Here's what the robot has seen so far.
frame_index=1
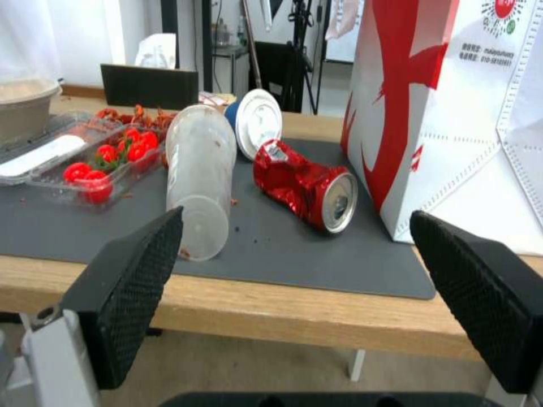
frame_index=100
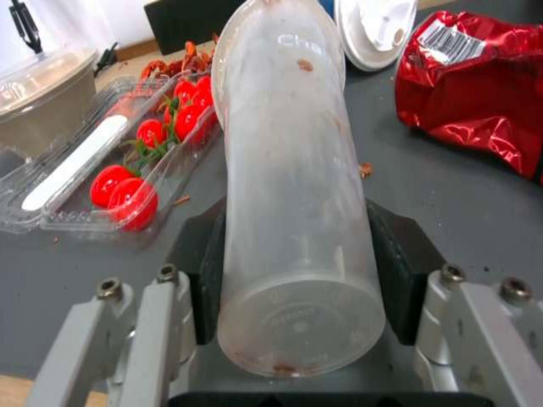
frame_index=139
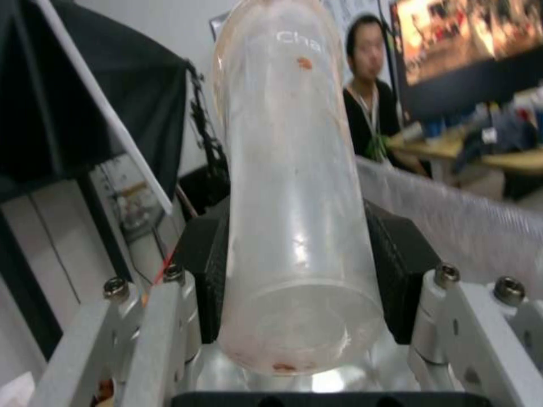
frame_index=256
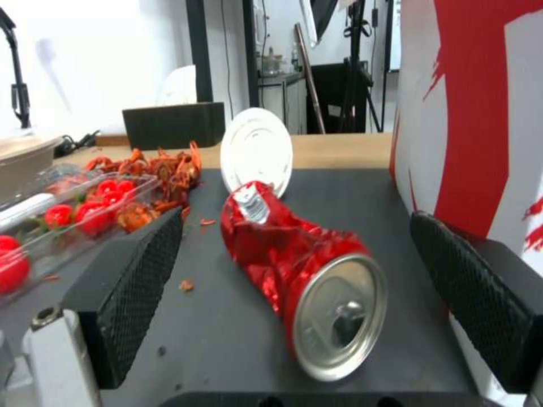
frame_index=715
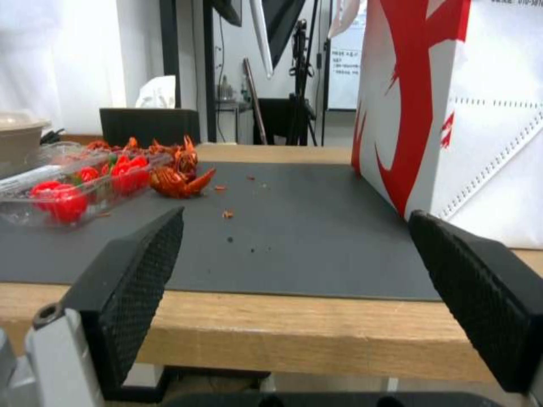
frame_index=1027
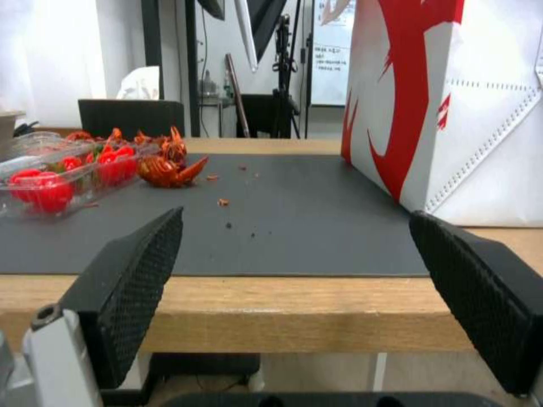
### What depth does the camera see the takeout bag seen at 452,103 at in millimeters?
232 mm.

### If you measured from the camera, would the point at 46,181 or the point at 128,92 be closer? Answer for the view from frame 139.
The point at 46,181.

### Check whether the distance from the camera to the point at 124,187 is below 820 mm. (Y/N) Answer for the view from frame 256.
Y.

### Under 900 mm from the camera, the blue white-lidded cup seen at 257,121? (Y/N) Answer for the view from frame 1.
Y.

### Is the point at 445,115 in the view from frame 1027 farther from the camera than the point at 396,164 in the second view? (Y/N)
Y.

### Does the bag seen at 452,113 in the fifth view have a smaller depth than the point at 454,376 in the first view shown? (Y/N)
Y.

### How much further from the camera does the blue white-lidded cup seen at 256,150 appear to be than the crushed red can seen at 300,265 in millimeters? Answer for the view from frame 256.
186 mm.

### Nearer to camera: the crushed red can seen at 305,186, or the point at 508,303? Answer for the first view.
The point at 508,303.

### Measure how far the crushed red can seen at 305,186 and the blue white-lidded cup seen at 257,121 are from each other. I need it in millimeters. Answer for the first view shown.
193 mm.

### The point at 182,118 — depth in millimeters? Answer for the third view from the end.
654 mm.

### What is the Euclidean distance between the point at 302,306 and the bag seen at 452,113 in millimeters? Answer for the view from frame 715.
174 mm.

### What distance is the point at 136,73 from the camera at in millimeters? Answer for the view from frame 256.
733 mm.

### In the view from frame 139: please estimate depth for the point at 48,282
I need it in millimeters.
805 mm.

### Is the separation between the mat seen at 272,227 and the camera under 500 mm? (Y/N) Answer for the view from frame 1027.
Y.

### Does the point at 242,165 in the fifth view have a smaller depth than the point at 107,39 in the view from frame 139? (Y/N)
Y.

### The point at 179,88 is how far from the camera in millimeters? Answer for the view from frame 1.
733 mm.

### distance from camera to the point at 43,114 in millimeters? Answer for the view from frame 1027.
743 mm.

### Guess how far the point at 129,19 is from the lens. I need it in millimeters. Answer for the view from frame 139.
2291 mm.

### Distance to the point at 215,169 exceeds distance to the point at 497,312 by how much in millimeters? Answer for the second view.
173 mm.

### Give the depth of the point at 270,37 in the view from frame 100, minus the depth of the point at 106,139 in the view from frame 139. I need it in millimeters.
-901 mm.

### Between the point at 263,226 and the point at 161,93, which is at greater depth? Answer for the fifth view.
The point at 161,93.

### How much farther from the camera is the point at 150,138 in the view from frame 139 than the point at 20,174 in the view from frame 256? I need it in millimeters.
660 mm.

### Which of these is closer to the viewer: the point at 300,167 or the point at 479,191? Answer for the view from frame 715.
The point at 479,191.

